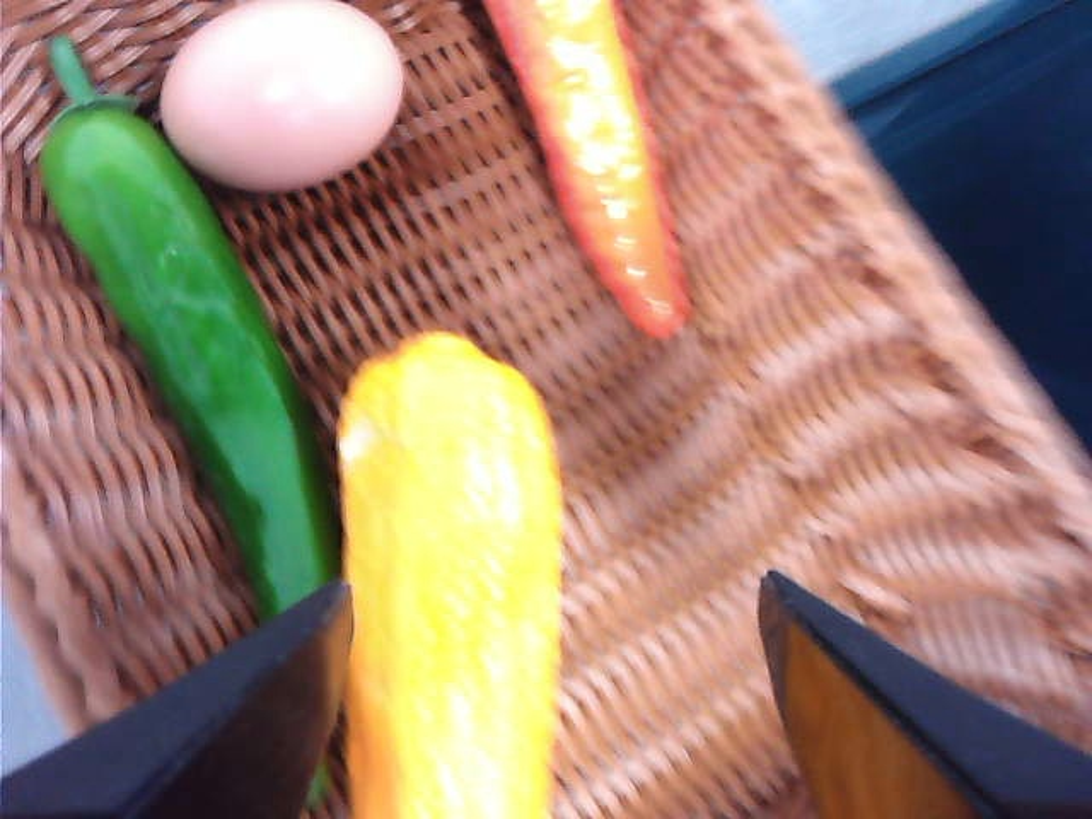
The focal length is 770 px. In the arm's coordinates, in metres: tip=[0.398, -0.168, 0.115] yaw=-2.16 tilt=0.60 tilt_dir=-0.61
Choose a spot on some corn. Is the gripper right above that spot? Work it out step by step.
Corn: pixel (453, 562)
Spot straight below the gripper: (561, 598)
Gap right in the image ≈ -0.022 m
Gap up in the image ≈ 0.007 m
Image right, in the arm's axes = (cos(yaw), sin(yaw)) = (cos(-2.16), sin(-2.16)) = (-0.556, -0.831)
Image up, in the arm's axes = (-sin(yaw), cos(yaw)) = (0.831, -0.556)
Move = gap right × image right + gap up × image up = -0.022 × (-0.556, -0.831) + 0.007 × (0.831, -0.556) = (0.018, 0.014) m
Target = tip + move = (0.398, -0.168) + (0.018, 0.014) = (0.416, -0.154) m
Distance to move = √(0.018² + 0.014²) = 0.023 m
Lined up (within 0.02 m)? 0.023 ≥ 0.02, so no
